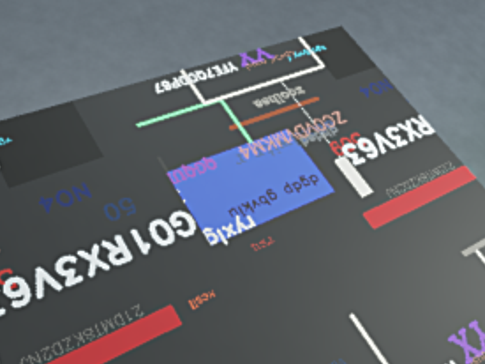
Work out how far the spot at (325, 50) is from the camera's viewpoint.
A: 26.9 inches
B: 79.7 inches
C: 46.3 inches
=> A
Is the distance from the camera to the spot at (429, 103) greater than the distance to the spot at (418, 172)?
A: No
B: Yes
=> B
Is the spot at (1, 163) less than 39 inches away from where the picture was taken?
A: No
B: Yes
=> B
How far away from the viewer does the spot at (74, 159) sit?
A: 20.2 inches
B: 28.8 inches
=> A
